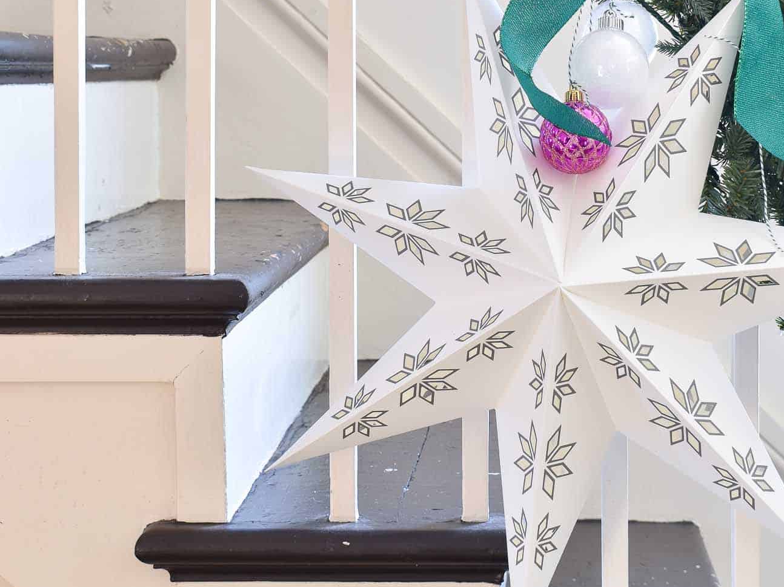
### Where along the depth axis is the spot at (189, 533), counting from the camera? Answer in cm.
109.5 cm

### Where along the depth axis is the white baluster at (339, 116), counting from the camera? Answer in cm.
113.2 cm

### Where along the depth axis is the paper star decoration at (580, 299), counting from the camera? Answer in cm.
96.4 cm

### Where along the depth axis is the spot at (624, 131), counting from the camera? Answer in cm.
99.9 cm

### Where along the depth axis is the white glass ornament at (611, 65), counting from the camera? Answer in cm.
95.6 cm

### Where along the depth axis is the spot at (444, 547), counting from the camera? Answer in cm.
109.2 cm

